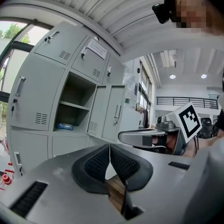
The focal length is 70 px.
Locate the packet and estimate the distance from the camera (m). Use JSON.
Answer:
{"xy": [65, 127], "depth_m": 0.438}

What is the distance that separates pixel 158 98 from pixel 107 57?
6.828 meters

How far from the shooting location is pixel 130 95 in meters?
1.005

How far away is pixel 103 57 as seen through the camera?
1.778ft

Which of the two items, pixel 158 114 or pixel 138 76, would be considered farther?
pixel 158 114

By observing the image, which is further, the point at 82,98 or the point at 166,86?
the point at 166,86

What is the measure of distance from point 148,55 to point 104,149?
201.67 inches

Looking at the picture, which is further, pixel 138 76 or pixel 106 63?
pixel 138 76

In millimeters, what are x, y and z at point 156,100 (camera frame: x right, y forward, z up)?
(4297, 5756, 1068)

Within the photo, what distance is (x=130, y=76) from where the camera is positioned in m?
1.043

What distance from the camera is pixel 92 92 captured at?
60.4 cm

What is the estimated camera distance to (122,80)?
2.635 feet

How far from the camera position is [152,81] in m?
5.122

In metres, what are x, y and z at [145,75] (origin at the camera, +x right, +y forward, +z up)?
(2.514, 4.298, 2.733)

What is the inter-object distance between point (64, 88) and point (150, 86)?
6.446 meters

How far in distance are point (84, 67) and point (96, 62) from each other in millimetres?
146

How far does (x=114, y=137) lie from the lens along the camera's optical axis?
16.74 inches

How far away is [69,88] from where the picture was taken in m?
0.690
